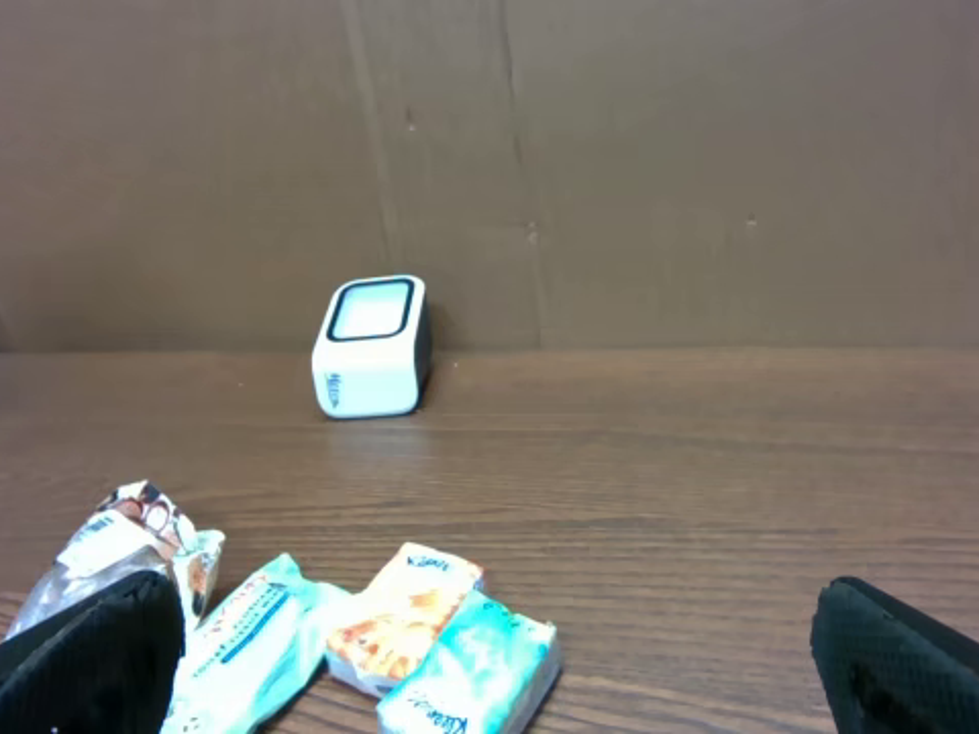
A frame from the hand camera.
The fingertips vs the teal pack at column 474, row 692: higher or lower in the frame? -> In the frame, the fingertips appear higher than the teal pack at column 474, row 692.
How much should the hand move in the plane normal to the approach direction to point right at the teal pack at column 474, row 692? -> Shift 1.2 cm left and 16.4 cm down.
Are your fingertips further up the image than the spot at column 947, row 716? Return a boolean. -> True.
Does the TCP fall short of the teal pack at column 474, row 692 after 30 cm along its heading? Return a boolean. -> False
